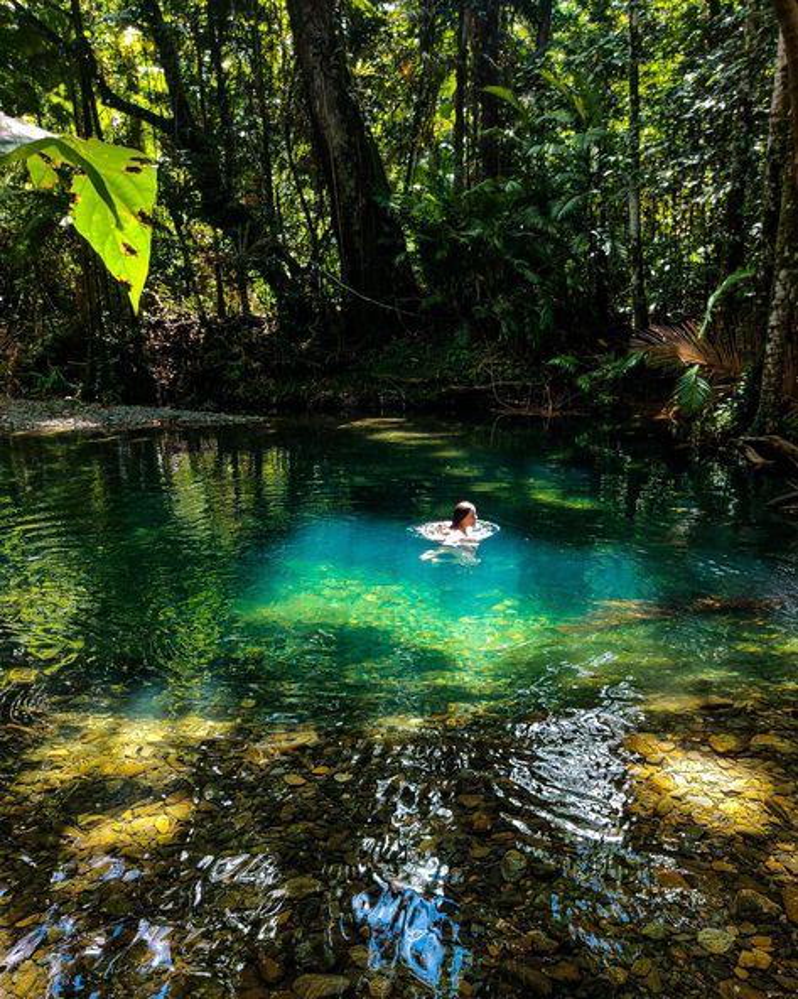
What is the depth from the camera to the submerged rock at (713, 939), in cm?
253.1
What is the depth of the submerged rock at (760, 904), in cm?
267.4
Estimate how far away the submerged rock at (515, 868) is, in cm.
293.9
